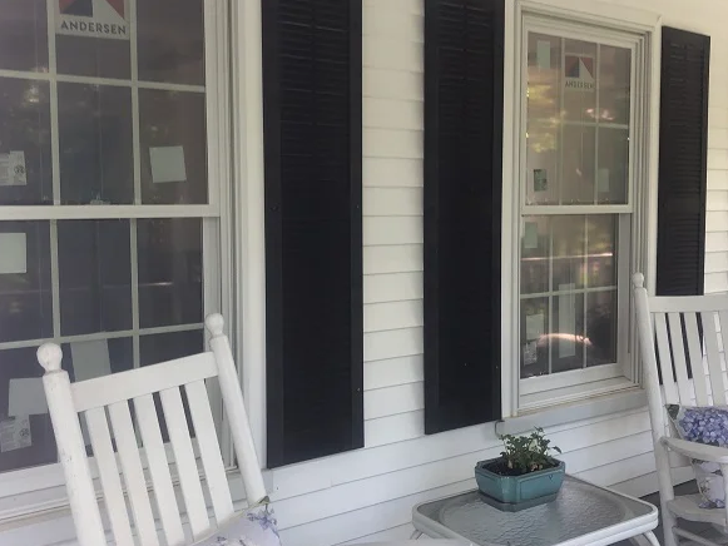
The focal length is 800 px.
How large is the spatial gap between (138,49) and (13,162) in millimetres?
503

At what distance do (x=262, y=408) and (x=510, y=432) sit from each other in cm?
114

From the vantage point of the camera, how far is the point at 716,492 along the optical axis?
2.78 meters

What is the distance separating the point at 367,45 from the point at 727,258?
7.96ft

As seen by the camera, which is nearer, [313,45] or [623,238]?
[313,45]

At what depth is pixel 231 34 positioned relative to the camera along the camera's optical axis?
255cm

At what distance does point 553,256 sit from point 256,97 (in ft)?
5.37

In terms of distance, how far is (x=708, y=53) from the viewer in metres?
3.90

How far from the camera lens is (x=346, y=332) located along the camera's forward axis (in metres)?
2.79

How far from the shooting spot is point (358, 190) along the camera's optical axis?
278 centimetres

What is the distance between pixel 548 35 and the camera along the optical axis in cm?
341

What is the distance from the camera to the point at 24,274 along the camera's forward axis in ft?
7.52

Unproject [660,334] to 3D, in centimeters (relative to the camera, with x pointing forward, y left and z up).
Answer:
(320, -121, -25)

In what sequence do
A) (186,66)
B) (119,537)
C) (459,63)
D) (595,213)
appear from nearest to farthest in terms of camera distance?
(119,537), (186,66), (459,63), (595,213)

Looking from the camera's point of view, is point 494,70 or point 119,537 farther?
point 494,70

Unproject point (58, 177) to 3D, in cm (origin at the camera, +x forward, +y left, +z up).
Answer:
(232, 87, 27)

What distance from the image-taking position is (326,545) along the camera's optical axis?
2.83 metres

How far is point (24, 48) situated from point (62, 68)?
0.35 ft

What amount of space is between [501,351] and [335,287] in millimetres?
853

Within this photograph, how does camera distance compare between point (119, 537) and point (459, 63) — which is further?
point (459, 63)

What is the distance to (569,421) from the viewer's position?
348 centimetres

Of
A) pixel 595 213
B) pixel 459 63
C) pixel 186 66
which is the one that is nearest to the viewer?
pixel 186 66

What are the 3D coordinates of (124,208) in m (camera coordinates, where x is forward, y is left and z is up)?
(2.41, 0.71, 0.19)
